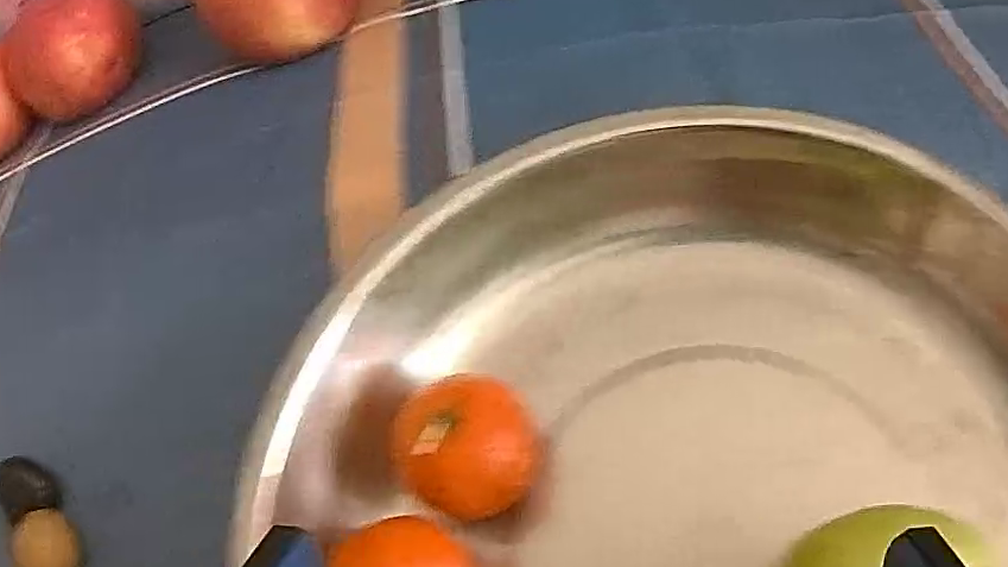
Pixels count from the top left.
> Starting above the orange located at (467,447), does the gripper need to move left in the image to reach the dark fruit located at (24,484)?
Yes.
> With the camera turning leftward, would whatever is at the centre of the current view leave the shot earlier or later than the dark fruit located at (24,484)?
Earlier.
